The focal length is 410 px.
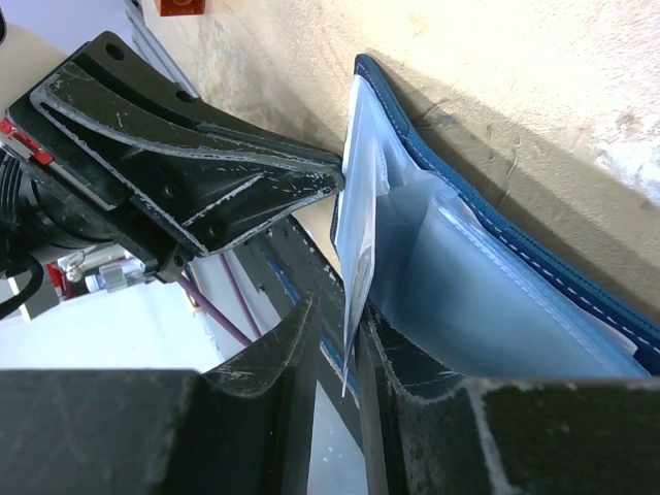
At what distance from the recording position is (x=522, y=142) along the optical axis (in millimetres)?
113

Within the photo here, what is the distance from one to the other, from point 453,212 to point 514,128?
3.0 centimetres

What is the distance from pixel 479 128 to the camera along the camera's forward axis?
0.124 meters

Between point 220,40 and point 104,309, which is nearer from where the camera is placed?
point 220,40

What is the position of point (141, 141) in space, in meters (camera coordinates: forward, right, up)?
(0.159, -0.077, 0.044)

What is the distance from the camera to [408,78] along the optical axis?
0.143 m

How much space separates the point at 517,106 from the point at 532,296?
0.053m

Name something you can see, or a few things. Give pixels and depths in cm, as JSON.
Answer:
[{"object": "holder", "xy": [536, 248], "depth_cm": 11.4}]

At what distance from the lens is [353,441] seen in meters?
0.290

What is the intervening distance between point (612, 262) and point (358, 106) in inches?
3.99

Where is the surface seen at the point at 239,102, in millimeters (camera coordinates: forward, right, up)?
(292, -71, 109)

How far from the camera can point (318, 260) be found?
0.835ft

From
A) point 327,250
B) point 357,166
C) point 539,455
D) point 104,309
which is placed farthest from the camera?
point 104,309

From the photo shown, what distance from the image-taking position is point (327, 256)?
24.7cm

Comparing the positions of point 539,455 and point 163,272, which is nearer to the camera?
point 539,455

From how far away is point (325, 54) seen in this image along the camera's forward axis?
182mm

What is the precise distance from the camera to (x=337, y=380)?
27.8 cm
